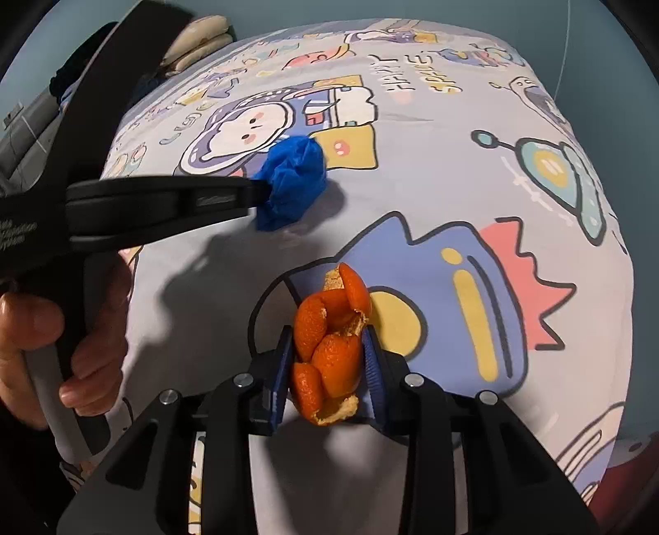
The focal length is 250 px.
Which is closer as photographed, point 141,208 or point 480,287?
point 141,208

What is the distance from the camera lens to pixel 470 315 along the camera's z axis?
126 millimetres

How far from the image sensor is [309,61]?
39.4 centimetres

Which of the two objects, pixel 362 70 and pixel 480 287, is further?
pixel 362 70

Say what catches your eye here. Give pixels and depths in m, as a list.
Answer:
- bed (433, 197): 0.169 m

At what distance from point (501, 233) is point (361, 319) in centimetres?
11.7

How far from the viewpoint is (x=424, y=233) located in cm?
15.7

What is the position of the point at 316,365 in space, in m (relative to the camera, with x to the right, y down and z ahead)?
(-0.006, 0.041, 0.101)

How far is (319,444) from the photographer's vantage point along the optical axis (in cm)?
10.6

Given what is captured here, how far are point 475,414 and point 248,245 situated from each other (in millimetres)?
171

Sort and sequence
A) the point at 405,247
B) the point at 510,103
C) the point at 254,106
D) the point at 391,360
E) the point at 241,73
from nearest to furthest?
the point at 391,360 < the point at 405,247 < the point at 510,103 < the point at 254,106 < the point at 241,73

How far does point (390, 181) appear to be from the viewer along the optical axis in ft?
0.607

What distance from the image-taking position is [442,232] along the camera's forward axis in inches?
6.09

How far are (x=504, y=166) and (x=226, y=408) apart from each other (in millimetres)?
253

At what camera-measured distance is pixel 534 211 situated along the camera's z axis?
0.145 m

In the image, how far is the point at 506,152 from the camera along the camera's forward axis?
0.588ft

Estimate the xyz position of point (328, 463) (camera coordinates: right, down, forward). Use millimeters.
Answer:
(0, 99, 100)

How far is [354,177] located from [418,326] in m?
0.126
